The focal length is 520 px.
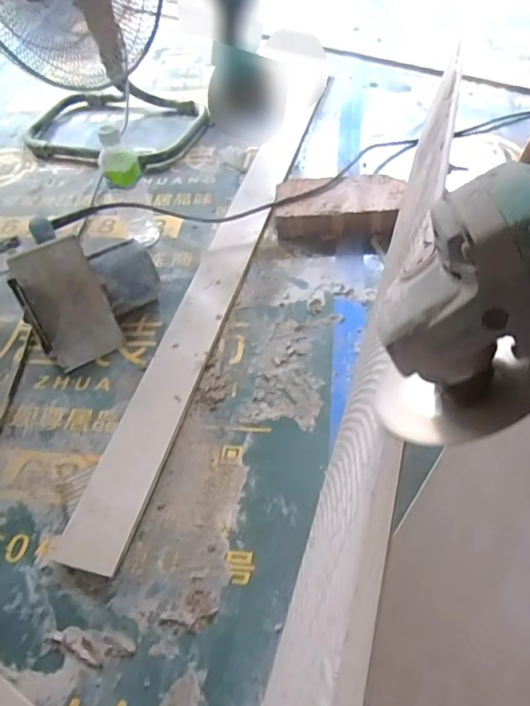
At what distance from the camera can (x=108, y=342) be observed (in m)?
0.758

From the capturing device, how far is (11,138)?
1.214 meters

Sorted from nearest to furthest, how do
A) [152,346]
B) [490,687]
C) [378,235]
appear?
[490,687], [152,346], [378,235]

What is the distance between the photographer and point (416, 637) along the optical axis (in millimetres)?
475

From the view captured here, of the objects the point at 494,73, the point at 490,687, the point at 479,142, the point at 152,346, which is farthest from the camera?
the point at 494,73

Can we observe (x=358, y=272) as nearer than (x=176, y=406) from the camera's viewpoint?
No

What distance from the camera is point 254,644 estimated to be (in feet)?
1.673

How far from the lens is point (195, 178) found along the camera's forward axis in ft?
3.412

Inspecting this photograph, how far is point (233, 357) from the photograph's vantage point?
737mm

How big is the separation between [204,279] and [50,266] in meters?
0.218

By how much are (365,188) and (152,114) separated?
59.8 cm

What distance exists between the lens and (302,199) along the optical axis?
0.873 meters

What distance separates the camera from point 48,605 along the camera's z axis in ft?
1.794

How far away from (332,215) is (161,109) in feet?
1.915

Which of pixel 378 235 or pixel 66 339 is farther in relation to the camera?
pixel 378 235

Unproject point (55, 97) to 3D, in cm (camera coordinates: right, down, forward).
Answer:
(-50.6, -61.5, 127.3)

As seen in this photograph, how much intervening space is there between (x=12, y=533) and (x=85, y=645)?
0.538ft

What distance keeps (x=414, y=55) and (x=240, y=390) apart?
1.098m

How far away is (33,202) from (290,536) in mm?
836

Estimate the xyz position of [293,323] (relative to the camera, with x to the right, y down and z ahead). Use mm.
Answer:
(42, -43, 768)

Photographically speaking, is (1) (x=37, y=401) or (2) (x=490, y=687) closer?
(2) (x=490, y=687)

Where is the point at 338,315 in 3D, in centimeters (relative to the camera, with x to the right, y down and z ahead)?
(10.7, -5.5, 76.6)

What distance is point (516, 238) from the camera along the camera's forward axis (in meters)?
0.197
